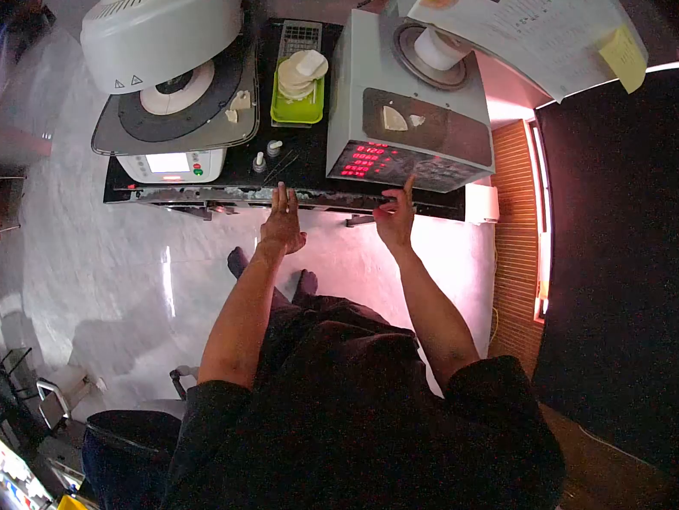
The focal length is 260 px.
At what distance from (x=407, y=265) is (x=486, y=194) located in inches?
52.74

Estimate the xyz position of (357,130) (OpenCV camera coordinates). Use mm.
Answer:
(30, -203, 394)

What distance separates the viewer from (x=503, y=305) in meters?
1.512

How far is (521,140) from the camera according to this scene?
1237 mm

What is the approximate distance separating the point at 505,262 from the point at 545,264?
0.990 feet

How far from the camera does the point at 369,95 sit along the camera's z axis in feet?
1.255

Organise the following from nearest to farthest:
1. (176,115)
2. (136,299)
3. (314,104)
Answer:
(176,115) → (314,104) → (136,299)

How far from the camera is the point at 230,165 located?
1.811 ft

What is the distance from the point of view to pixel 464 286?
157.0 cm

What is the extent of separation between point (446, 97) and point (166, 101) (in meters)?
0.539

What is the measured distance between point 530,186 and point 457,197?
1045mm

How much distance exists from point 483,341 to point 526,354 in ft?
1.318

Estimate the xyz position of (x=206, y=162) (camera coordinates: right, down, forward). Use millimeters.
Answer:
(-262, -186, 456)

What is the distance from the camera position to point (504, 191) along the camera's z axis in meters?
1.455

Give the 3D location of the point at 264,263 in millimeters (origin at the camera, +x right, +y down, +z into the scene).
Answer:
(-123, 14, 420)

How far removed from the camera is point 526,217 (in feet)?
4.337

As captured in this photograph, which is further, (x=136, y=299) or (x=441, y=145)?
(x=136, y=299)

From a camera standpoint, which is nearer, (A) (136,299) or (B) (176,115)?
(B) (176,115)

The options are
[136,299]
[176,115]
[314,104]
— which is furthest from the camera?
[136,299]

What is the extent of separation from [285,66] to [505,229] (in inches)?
64.88

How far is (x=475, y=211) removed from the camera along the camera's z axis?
1.479m

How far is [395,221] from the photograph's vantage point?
0.522 metres
